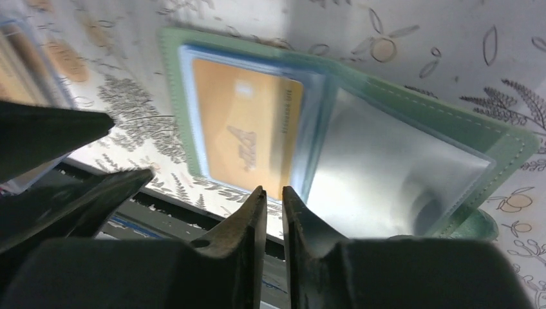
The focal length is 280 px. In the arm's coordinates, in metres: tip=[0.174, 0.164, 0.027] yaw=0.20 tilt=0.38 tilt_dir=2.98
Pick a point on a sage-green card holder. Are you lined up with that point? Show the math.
Sage-green card holder: pixel (402, 159)
Spot straight below the gripper: (283, 172)
Offset right in the picture ≈ 0.057 m
Offset up in the picture ≈ 0.027 m
Picture right, in the arm's axes = (cos(yaw), sin(yaw)) = (cos(0.20), sin(0.20)) = (0.980, 0.199)
Picture up, in the arm's axes = (-sin(yaw), cos(yaw)) = (-0.199, 0.980)
Move = offset right * picture right + offset up * picture up = 0.057 * (0.980, 0.199) + 0.027 * (-0.199, 0.980) = (0.050, 0.038) m
Goal = tip + move = (0.174, 0.164) + (0.050, 0.038) = (0.224, 0.202) m
Distance to move = sqrt(0.050^2 + 0.038^2) = 0.063 m
Lined up (within 0.02 m)? 0.063 >= 0.02, so no
